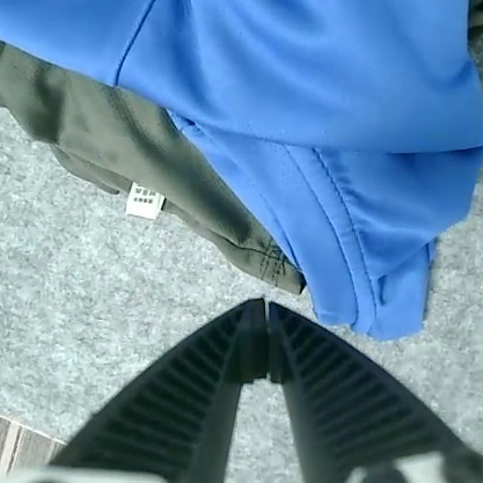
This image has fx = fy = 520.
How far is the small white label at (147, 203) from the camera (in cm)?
23.1
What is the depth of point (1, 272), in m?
0.261
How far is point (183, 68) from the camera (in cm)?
16.1
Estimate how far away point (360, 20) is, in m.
0.144
